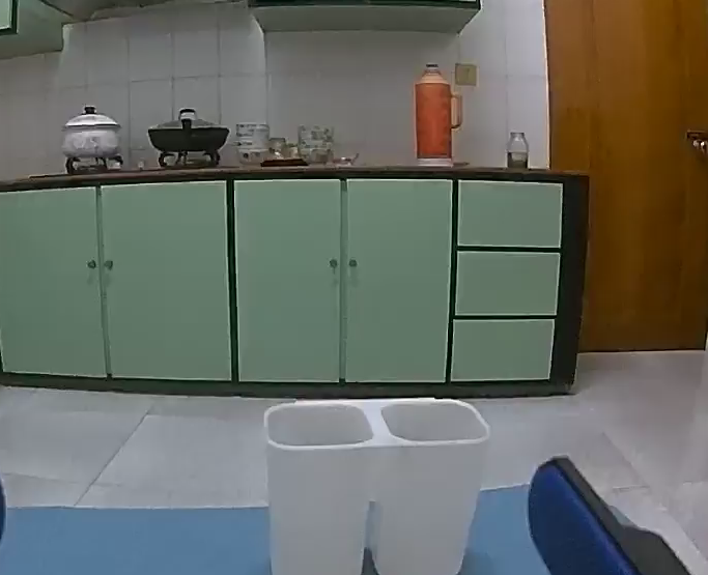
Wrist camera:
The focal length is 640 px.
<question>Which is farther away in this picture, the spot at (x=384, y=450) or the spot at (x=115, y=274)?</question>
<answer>the spot at (x=115, y=274)</answer>
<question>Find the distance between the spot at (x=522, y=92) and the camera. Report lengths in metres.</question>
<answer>roughly 2.56 m</answer>
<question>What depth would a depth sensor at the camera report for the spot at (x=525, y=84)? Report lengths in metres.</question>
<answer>roughly 2.55 m</answer>
